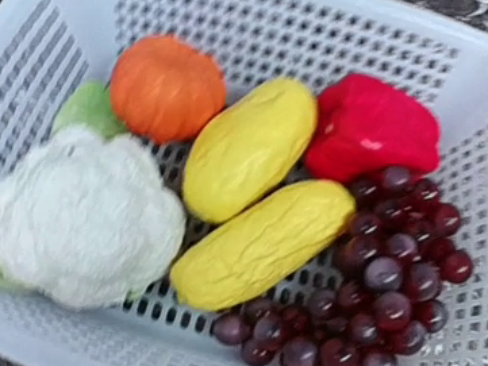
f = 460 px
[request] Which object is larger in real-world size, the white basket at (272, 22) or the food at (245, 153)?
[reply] white basket
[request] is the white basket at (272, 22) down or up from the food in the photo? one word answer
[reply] up
